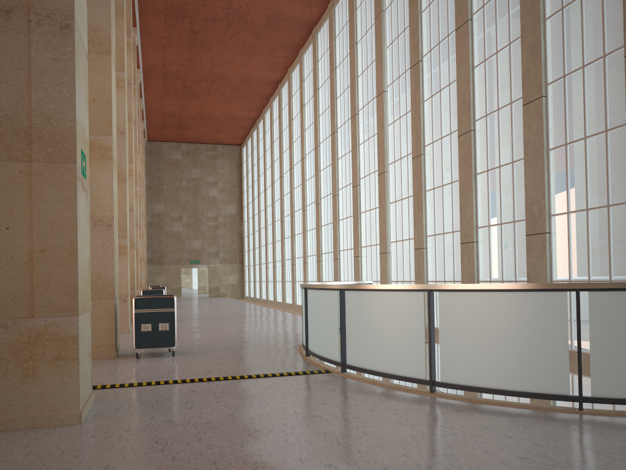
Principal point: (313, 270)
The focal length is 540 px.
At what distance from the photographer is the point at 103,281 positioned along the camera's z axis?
1359 centimetres

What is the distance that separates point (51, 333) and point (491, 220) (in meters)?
12.9

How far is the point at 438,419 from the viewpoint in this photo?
282 inches

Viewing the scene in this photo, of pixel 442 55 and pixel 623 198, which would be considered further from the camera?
pixel 442 55

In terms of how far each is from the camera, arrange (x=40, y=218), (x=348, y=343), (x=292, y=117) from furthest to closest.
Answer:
(x=292, y=117) > (x=348, y=343) > (x=40, y=218)

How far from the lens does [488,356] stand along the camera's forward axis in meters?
8.09

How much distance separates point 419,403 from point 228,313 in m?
24.1

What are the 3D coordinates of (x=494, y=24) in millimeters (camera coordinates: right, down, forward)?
(5363, -7262, 16005)

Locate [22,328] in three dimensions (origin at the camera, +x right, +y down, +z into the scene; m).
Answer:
(-3.83, 0.76, 7.14)

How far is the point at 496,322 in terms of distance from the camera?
26.3 feet

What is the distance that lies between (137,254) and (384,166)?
1689 centimetres

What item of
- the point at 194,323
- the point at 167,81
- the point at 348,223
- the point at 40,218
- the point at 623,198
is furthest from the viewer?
the point at 167,81

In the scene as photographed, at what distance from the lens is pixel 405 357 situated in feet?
30.0

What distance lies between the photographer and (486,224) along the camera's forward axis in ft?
54.3

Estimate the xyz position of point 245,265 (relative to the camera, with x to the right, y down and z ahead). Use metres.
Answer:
(-7.65, -0.59, 61.30)

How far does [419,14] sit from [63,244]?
1752 centimetres

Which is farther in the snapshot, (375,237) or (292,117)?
(292,117)

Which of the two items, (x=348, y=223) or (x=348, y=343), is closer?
(x=348, y=343)

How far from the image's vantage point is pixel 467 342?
8302 millimetres

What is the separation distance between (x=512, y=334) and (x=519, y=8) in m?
11.1

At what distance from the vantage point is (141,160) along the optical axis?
45471mm

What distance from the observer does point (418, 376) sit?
894cm

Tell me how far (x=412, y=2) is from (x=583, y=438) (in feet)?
62.0
